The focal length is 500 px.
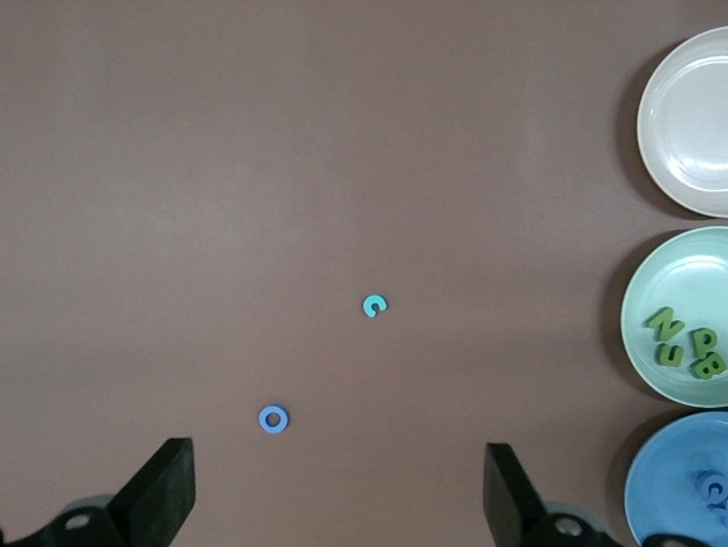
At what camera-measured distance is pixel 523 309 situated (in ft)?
1.835

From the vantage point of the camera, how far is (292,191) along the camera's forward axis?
562 millimetres

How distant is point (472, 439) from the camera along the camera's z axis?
0.571 metres

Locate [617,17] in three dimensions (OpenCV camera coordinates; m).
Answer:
(0.278, -0.281, 0.535)

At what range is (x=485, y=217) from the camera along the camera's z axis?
55.5 cm

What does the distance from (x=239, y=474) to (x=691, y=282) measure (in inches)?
22.33

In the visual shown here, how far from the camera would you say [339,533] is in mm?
585

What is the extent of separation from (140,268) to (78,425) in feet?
0.676

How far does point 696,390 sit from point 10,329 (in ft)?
2.615

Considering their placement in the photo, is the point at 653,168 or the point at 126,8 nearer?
the point at 653,168

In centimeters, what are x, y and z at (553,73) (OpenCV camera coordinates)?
(21.0, -22.1, 54.2)

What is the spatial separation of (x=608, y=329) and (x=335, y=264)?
320 mm

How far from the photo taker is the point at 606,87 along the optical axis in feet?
1.773

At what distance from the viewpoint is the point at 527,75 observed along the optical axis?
0.543 m

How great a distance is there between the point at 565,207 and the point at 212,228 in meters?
0.401

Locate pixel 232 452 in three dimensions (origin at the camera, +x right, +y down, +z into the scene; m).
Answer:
(-0.156, 0.212, 0.584)

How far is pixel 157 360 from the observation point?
0.581 metres

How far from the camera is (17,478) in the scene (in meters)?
0.598

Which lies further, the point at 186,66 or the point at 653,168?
the point at 186,66

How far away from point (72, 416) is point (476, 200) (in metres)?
0.540
